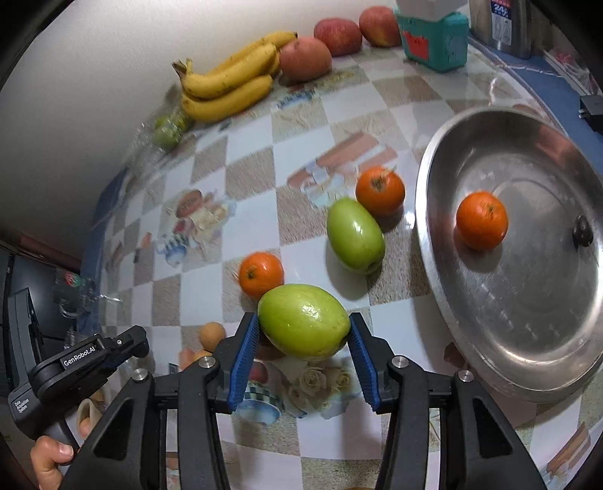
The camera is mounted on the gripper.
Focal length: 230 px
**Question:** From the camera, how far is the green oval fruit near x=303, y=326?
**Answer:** ~10.6 cm

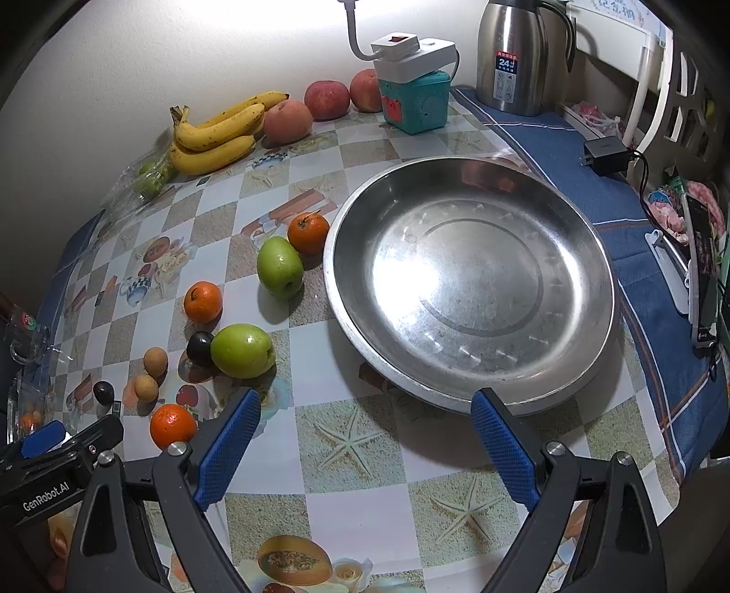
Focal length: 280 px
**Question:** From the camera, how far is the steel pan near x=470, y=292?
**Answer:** ~20.1 cm

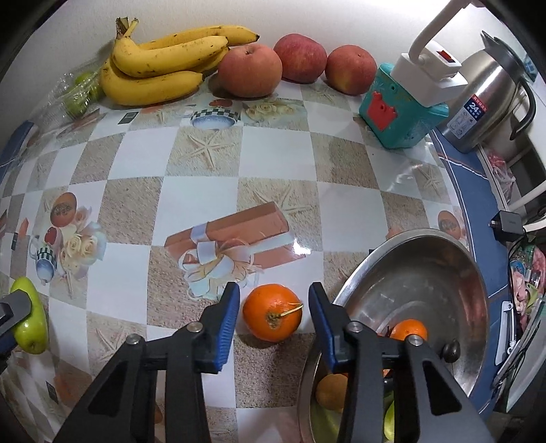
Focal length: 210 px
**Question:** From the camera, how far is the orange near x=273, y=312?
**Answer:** ~11.0 cm

